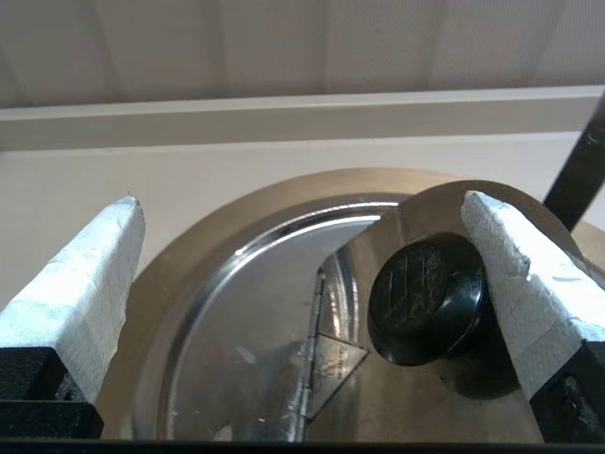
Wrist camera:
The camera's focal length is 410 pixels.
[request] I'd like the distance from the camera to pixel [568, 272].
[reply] 0.095 m
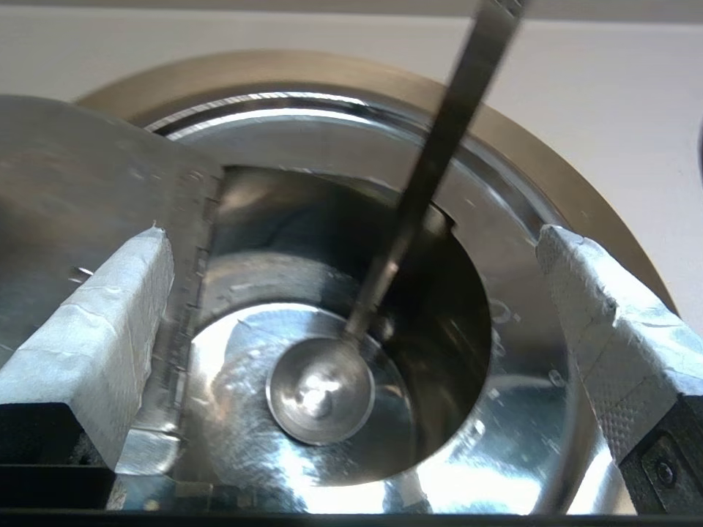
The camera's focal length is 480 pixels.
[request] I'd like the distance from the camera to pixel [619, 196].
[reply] 0.263 m
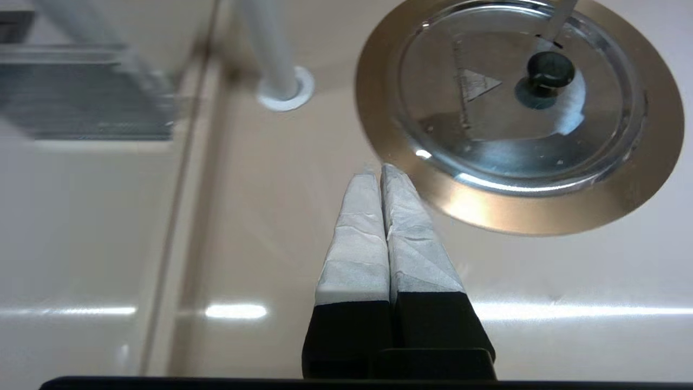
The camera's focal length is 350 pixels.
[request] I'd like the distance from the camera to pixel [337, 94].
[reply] 0.362 m
